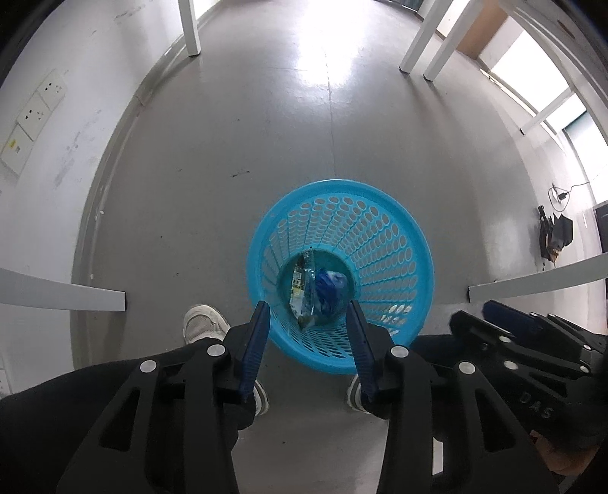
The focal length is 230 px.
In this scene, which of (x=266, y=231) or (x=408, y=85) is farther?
(x=408, y=85)

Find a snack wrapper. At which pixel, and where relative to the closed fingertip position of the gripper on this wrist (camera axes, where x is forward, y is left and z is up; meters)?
[301, 289], offset (0.369, 0.011, -0.046)

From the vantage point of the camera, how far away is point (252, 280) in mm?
277

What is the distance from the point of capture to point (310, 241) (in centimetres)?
49.1

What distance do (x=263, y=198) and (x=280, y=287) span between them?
0.222m

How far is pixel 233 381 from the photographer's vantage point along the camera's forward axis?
69mm

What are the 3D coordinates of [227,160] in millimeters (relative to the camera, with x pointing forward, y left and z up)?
(573, 216, 248)

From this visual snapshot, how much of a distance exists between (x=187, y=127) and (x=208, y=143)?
115 mm

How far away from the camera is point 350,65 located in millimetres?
762

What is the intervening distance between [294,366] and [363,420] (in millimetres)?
238

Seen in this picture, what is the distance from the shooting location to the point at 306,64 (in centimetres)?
72.6

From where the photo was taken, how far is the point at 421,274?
1.061 feet

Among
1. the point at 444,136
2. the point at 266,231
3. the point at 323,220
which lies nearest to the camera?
the point at 266,231

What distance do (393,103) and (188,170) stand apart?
76.9 cm

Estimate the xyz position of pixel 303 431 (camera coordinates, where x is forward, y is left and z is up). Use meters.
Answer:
(0.439, 0.007, -0.429)

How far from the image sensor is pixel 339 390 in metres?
0.476

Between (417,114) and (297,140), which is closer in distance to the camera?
(297,140)

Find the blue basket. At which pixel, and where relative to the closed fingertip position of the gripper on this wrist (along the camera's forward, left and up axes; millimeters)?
[395,243], offset (237, -147, 50)

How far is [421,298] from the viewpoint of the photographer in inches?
12.29
